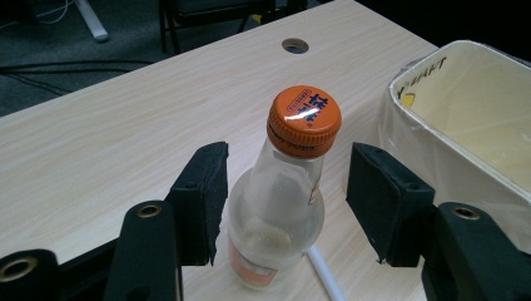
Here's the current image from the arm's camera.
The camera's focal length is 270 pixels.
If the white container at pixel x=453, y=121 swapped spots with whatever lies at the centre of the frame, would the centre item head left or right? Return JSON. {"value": "right"}
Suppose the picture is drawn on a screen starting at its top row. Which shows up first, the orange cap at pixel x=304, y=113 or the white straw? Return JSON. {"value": "the orange cap"}
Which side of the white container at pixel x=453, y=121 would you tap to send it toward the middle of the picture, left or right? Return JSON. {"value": "right"}
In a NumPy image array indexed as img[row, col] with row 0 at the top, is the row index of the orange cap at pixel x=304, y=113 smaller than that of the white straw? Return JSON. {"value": "yes"}
